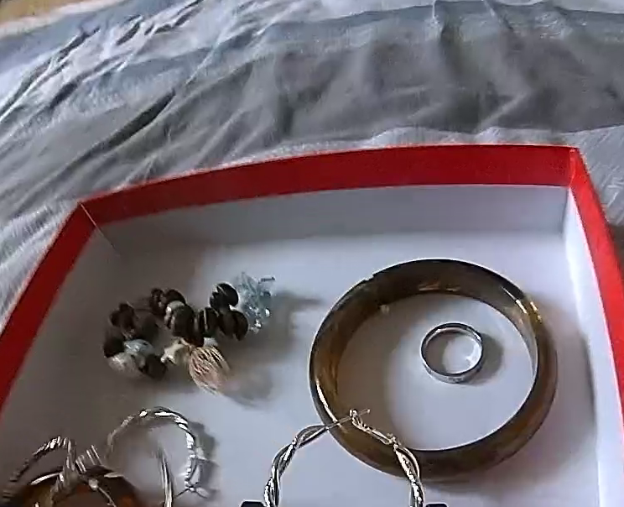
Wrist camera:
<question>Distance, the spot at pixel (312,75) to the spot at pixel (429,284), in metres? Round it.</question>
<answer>0.22 m</answer>
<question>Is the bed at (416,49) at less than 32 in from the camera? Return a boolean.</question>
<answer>True</answer>
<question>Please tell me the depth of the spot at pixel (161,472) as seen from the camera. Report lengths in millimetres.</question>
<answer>151 mm</answer>
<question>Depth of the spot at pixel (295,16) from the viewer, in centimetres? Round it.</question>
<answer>50 cm</answer>
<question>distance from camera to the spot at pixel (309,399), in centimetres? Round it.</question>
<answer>16 cm</answer>
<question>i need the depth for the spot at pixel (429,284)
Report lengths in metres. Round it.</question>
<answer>0.17 m</answer>
